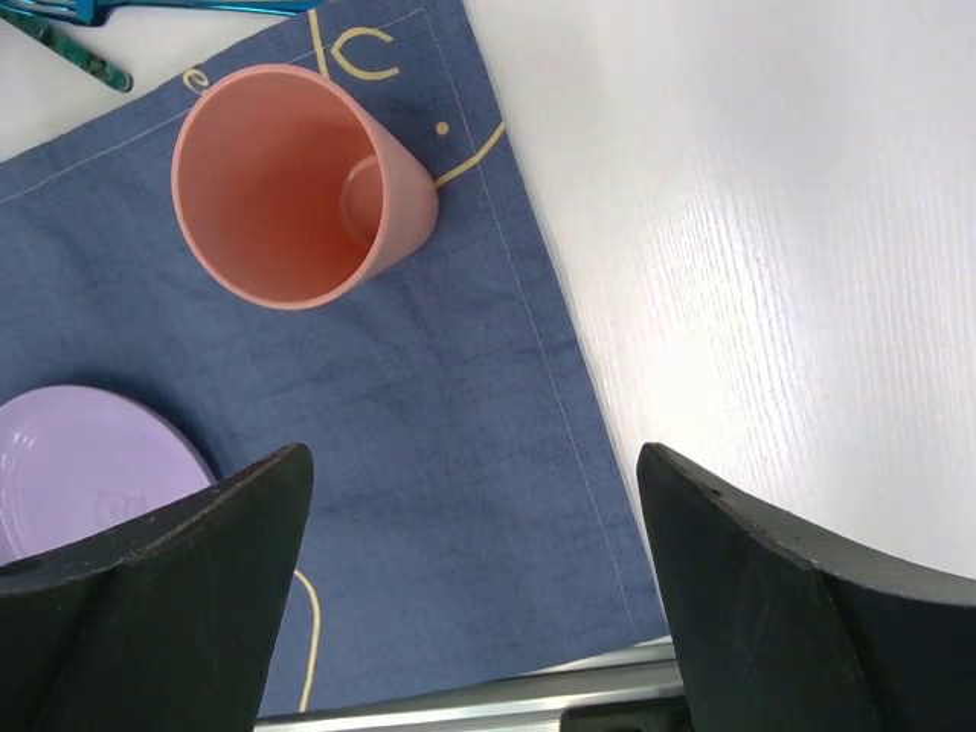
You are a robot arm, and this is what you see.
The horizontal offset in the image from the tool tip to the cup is 9 cm to the left.
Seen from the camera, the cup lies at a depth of 30 cm.
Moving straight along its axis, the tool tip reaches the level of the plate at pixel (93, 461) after 13 cm.
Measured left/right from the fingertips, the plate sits 27 cm to the left.
